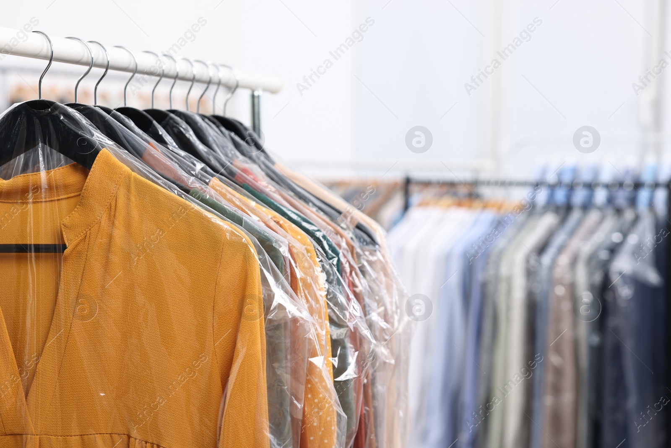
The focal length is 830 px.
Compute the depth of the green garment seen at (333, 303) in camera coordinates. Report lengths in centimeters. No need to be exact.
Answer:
The camera is separated from the green garment seen at (333, 303) by 113 cm.
